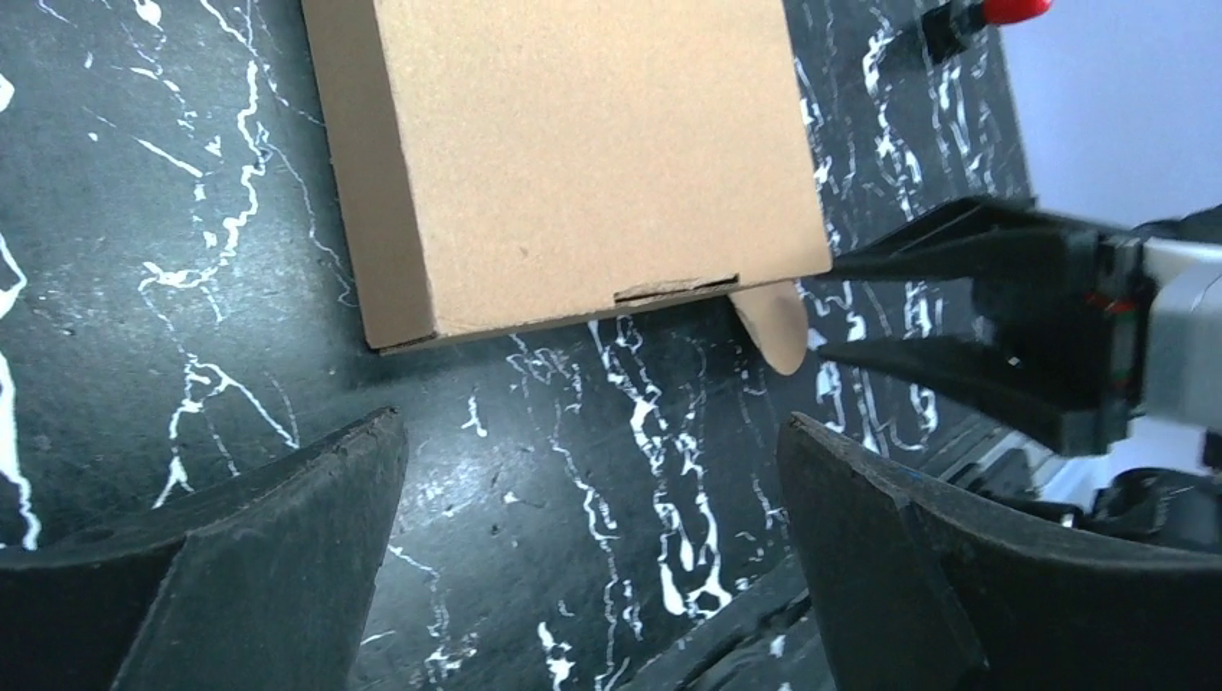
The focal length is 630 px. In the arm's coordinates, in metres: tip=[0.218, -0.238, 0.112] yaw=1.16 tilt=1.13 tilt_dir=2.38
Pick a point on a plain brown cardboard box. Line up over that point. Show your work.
Plain brown cardboard box: at (571, 154)
Spot straight below the gripper: (434, 430)
Offset right in the image ≈ 0.017 m
Offset up in the image ≈ 0.087 m
Image right, in the arm's axes = (cos(yaw), sin(yaw)) = (cos(1.16), sin(1.16)) = (0.399, 0.917)
Image up, in the arm's axes = (-sin(yaw), cos(yaw)) = (-0.917, 0.399)
Move = offset right × image right + offset up × image up = 0.017 × (0.399, 0.917) + 0.087 × (-0.917, 0.399) = (-0.073, 0.050) m
Goal = tip + move = (0.218, -0.238) + (-0.073, 0.050) = (0.145, -0.188) m
Distance to move = √((-0.073)² + 0.050²) = 0.088 m
Already lined up (within 0.02 m)? 0.088 ≥ 0.02, so no
